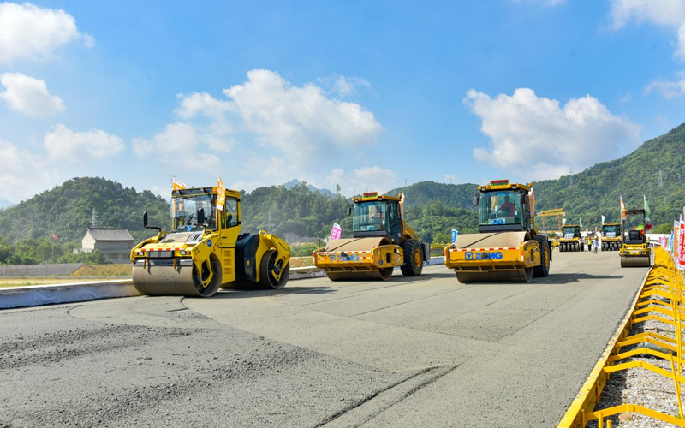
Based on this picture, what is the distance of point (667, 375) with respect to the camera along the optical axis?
5.01 m

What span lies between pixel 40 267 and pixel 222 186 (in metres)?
45.7

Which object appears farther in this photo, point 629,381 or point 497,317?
point 497,317

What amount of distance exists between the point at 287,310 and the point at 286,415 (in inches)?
245

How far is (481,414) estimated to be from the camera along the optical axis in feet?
14.3

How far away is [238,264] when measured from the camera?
1470 centimetres

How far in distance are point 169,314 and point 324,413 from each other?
612 cm

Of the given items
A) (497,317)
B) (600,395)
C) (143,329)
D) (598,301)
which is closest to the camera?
(600,395)

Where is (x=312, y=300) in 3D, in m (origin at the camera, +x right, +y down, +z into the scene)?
(-0.68, 1.99, 12.26)

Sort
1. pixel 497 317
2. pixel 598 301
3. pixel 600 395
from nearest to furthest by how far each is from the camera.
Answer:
pixel 600 395, pixel 497 317, pixel 598 301

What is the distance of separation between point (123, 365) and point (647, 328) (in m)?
7.75

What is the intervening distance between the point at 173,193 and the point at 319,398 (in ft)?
34.8

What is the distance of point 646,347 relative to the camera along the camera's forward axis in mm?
6887

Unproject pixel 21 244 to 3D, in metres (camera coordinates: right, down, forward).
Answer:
(-41.94, 3.98, 70.00)

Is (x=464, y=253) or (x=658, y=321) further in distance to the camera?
(x=464, y=253)

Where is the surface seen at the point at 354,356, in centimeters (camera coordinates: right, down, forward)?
(15, 171, 641)

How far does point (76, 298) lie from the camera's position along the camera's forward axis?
42.3ft

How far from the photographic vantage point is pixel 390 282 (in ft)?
60.5

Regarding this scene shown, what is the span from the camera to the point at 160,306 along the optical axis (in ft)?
35.7

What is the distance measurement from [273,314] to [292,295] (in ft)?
11.7

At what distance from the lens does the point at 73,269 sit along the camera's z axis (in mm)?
51000

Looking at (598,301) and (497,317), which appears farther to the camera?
(598,301)

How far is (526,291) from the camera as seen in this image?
13961 mm
